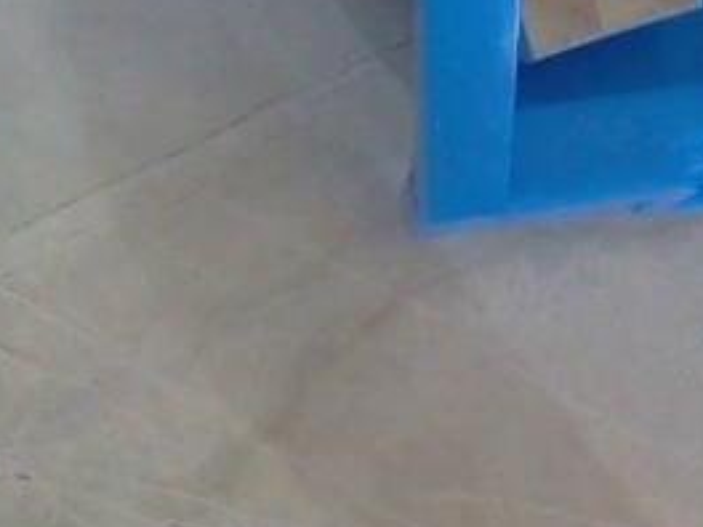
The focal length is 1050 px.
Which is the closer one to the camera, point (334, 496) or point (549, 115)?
point (549, 115)

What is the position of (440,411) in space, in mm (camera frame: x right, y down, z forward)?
(18, 29, 205)

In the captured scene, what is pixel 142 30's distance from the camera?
21.0 cm

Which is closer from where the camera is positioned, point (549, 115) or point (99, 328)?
point (549, 115)

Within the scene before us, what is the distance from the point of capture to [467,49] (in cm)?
12.6

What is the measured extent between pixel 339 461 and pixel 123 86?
0.271ft

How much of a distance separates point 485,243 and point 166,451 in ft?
0.244

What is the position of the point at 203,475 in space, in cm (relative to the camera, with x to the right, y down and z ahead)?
(-2.9, 4.1, 20.3)

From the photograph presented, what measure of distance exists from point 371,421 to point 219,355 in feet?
0.106

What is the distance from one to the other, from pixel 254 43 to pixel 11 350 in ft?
0.245

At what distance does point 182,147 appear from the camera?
208 millimetres

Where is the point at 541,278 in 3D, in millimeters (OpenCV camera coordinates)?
(38, 3, 207)

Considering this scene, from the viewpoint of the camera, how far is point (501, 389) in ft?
0.674

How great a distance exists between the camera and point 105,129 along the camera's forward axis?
20.8cm

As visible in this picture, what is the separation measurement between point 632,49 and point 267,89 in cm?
7.1

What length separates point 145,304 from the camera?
205mm

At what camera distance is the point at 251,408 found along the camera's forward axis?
204mm

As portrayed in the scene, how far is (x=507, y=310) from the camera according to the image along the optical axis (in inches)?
8.14

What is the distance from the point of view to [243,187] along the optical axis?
20.8cm

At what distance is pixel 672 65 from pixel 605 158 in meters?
0.066

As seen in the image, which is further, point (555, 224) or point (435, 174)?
point (555, 224)
